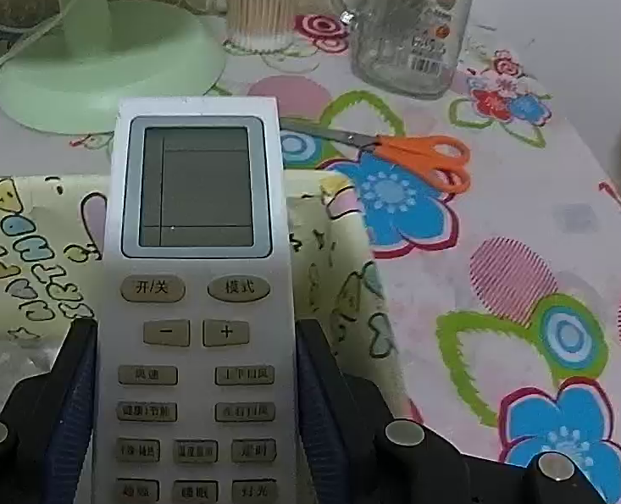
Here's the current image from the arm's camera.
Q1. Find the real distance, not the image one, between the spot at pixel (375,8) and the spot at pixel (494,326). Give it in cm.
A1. About 22 cm

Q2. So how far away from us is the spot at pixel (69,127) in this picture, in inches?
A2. About 12 in

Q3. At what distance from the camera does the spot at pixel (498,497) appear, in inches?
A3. About 3 in

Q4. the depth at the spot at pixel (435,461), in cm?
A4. About 8 cm

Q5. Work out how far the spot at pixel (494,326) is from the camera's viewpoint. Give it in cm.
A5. About 24 cm

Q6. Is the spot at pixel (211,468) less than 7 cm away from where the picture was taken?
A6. Nope

